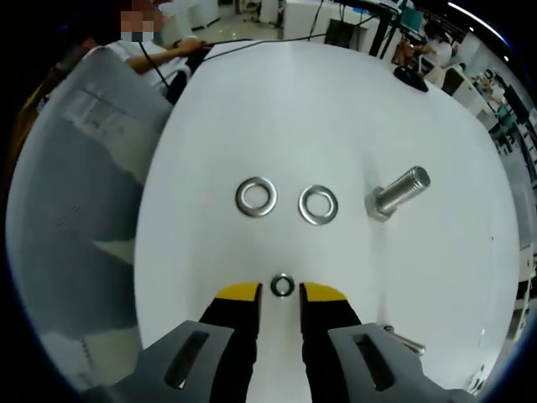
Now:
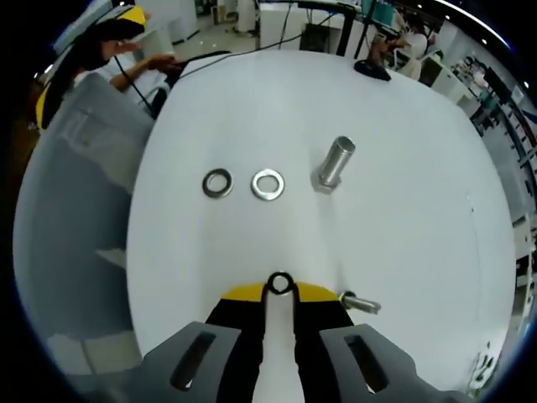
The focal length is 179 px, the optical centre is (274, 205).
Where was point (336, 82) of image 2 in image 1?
[379, 88]
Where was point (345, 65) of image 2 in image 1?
[386, 71]
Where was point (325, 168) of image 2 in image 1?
[385, 195]
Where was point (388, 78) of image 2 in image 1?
[425, 89]
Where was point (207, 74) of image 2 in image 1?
[237, 59]
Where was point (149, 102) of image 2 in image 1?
[168, 85]
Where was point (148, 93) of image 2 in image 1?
[167, 76]
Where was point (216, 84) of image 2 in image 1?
[250, 71]
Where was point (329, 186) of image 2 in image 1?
[384, 214]
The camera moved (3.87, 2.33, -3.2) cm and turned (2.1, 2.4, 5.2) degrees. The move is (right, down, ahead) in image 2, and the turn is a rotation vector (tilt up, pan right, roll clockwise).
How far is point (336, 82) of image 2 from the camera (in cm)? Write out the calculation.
In image 1: (379, 88)
Lens distortion: too large to triangulate
Depth: about 27.2 cm
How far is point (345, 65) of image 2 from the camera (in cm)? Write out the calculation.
In image 1: (386, 71)
Lens distortion: too large to triangulate
Depth: about 31.3 cm
